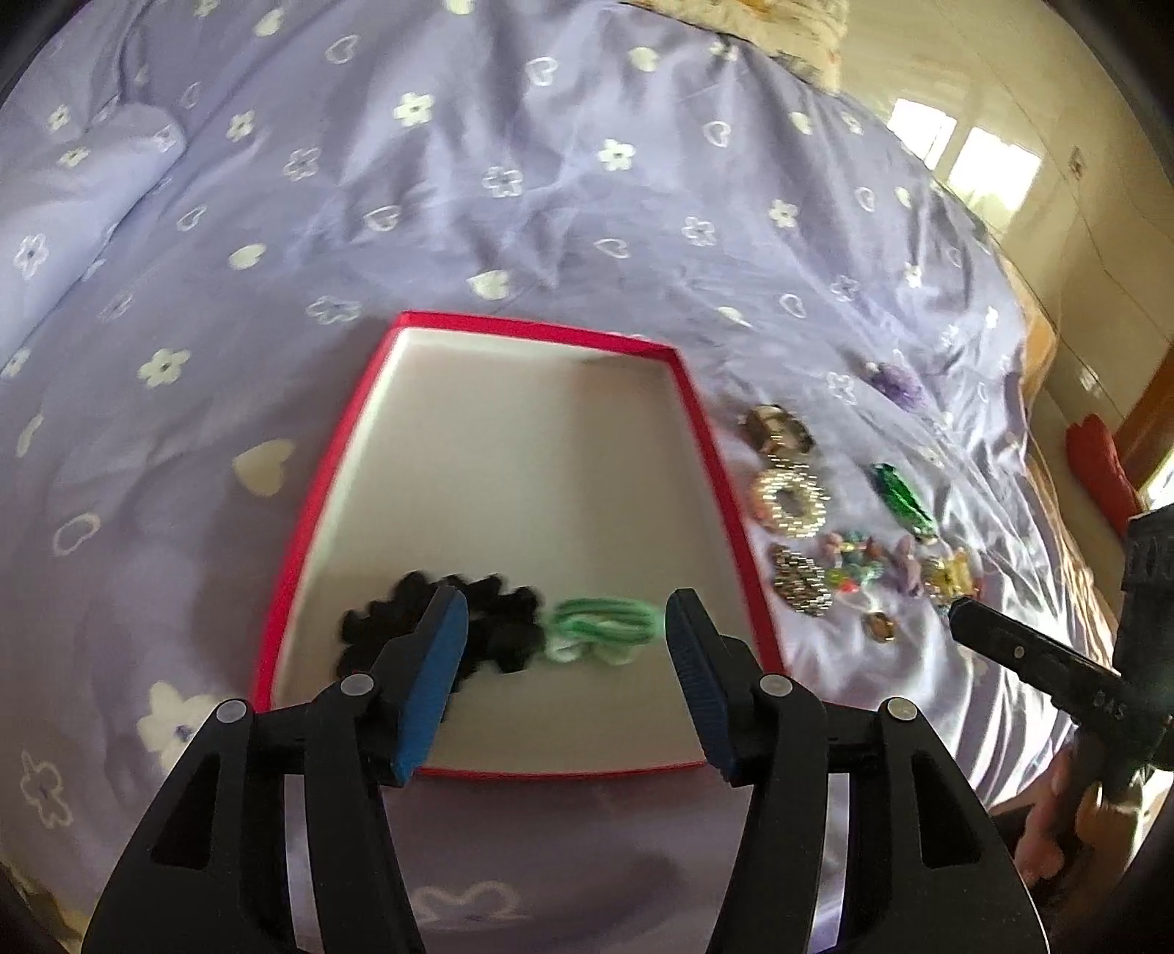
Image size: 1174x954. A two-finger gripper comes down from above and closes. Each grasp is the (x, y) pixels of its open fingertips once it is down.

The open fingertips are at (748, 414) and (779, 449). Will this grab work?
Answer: No

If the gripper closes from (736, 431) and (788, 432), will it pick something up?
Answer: Yes

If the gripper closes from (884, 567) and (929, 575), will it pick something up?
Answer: Yes

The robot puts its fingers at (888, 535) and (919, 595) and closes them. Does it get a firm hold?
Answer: No

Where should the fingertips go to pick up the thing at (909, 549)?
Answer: [[884, 566], [922, 569]]

